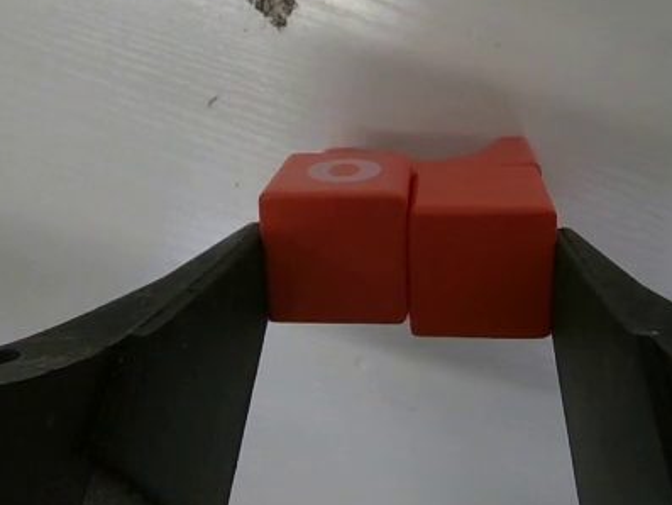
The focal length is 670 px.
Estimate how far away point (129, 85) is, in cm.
18.8
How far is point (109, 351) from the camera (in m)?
0.076
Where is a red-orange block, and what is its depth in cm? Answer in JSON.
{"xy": [336, 205], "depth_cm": 13.4}
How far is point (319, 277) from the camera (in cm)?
13.7
